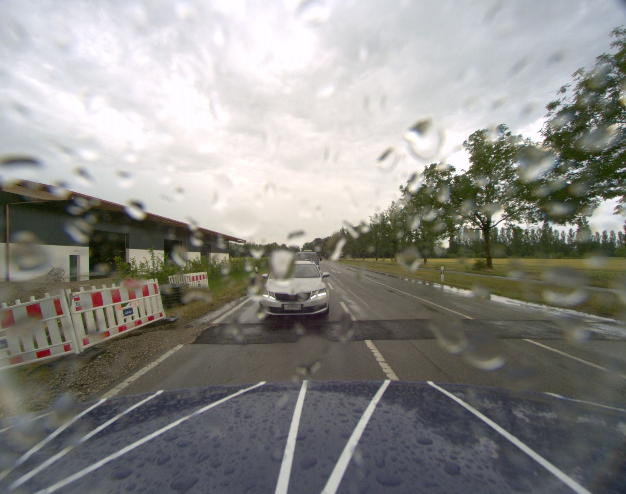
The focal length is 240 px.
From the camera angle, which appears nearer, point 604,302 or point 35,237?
point 604,302

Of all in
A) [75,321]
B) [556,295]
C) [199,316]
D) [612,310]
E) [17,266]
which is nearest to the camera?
[75,321]

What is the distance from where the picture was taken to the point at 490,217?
23.7 m

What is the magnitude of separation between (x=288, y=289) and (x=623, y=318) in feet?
29.3

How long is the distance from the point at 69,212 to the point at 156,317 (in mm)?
27842

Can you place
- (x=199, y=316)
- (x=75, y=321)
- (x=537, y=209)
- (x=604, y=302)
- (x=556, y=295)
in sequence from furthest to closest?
(x=537, y=209), (x=556, y=295), (x=604, y=302), (x=199, y=316), (x=75, y=321)

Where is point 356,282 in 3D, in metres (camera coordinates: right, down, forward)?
(2.60, 2.16, 14.50)

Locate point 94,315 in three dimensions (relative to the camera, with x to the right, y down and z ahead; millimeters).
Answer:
(-3810, 1200, 4038)

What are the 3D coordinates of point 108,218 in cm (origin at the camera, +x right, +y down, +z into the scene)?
(-2440, -335, 2835)

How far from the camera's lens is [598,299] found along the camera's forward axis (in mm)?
9405

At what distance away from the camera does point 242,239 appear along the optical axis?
69.6 metres

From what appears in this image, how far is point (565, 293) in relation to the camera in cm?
1071

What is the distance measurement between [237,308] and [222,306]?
629 mm

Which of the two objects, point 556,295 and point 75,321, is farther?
point 556,295

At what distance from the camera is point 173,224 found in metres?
39.2

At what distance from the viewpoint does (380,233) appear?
55963mm

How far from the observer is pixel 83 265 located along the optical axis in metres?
24.7

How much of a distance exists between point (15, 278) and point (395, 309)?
29.0 m

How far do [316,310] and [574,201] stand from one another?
48.6 ft

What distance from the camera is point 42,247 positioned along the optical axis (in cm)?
2091

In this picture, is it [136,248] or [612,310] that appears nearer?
[612,310]

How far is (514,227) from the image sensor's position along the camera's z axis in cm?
2443

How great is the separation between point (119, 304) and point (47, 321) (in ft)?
4.07
